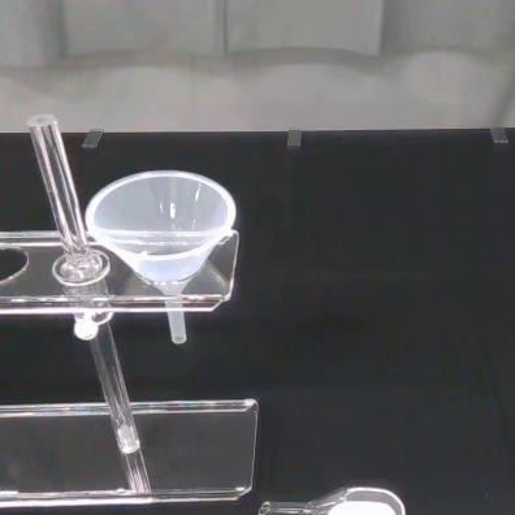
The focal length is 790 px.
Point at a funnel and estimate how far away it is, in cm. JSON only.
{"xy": [164, 228], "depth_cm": 51.4}
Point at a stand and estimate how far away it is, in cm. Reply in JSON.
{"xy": [5, 448], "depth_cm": 63.6}
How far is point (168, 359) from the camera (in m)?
0.72
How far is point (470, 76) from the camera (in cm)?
113.7
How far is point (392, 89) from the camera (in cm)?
114.2
